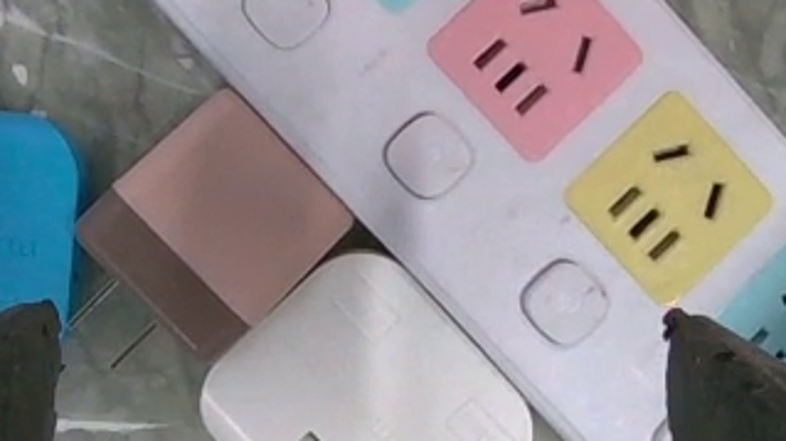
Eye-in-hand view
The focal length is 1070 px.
Question: If the white charger @ (370, 422) tows the adapter @ (210, 225) behind it, which way is the pair heading in the image, right or left? Return JSON.
Answer: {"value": "right"}

Question: Using screen coordinates where y increases downward, is the dy needed to move a cursor from the adapter @ (210, 225) to the white charger @ (370, 422) negative or positive? Return JSON.
Answer: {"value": "positive"}

Question: If the image is revealed gradually from the bottom up, which of the adapter @ (210, 225) or the white charger @ (370, 422) appears first? Return JSON.
Answer: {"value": "the white charger"}

